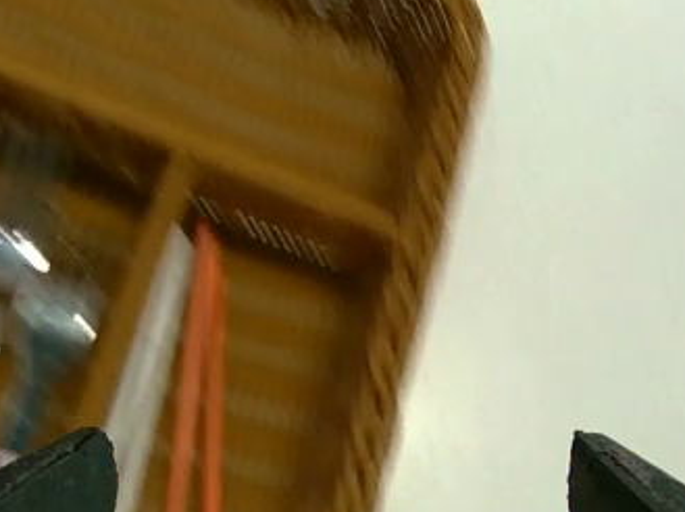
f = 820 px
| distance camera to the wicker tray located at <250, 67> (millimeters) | 371 |
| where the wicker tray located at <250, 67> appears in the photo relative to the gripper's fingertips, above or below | above |
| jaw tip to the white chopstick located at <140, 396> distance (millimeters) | 195 |
